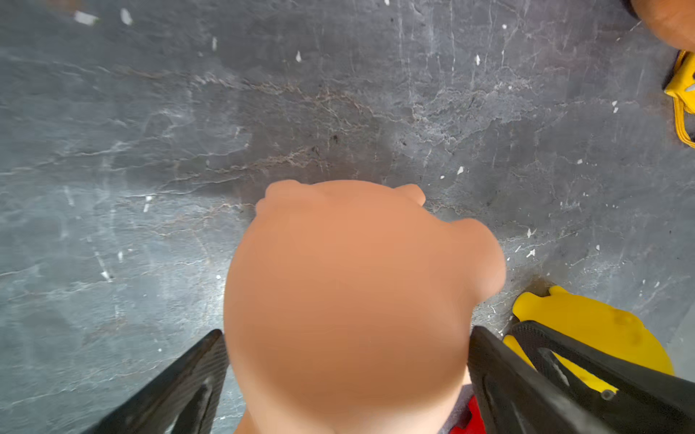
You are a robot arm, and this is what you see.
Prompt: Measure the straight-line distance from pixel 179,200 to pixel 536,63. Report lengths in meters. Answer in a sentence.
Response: Between pixel 179,200 and pixel 536,63, the distance is 0.251 meters.

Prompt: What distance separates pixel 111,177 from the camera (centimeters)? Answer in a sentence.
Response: The camera sees pixel 111,177 at a depth of 11.7 centimeters.

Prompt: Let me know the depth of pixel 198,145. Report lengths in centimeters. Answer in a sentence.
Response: From the lens, pixel 198,145 is about 12.4 centimeters away.

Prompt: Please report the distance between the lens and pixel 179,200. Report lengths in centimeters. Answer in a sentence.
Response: Pixel 179,200 lies at roughly 12.9 centimeters from the camera.

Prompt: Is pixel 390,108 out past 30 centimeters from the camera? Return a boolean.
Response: False

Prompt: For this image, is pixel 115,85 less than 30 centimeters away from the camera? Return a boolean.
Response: True

